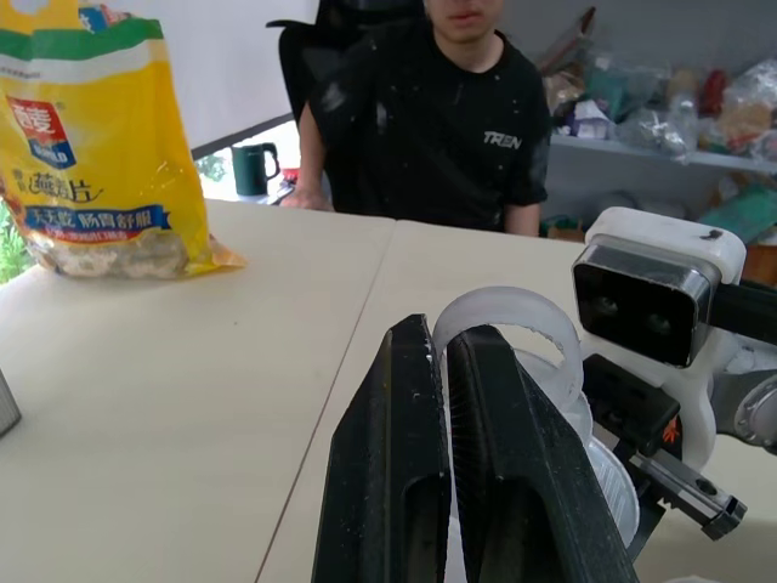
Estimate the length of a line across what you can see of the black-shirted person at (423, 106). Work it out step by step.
Actual size: about 50.1 cm
Opposite edges: (311, 93), (550, 122)
Size in pixels = sqrt((550 - 311)^2 + (122 - 93)^2) = 241 px
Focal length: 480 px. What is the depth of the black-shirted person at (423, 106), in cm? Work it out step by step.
Depth = focal length * actual size / size in pixels = 480 * 50.1 / 241 = 99.8 cm
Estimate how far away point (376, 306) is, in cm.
51.2
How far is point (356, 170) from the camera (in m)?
1.050
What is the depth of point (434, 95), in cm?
91.0
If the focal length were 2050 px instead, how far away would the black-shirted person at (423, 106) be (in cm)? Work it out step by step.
Depth = focal length * actual size / size in pixels = 2050 * 50.1 / 241 = 426.2 cm
